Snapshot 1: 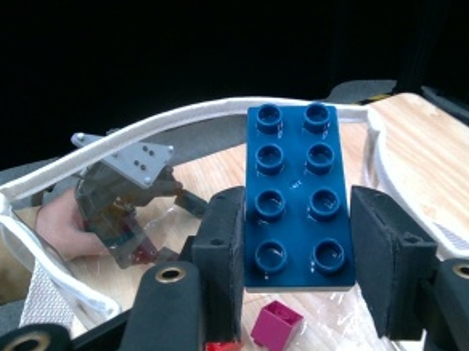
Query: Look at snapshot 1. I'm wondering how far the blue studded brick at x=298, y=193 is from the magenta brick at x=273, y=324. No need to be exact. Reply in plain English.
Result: A straight line from the magenta brick at x=273, y=324 to the blue studded brick at x=298, y=193 would be 20 cm long.
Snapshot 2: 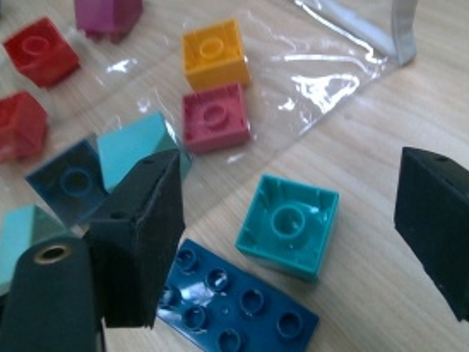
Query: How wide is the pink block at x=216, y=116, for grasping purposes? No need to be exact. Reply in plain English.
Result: The width across the pink block at x=216, y=116 works out to 3 cm.
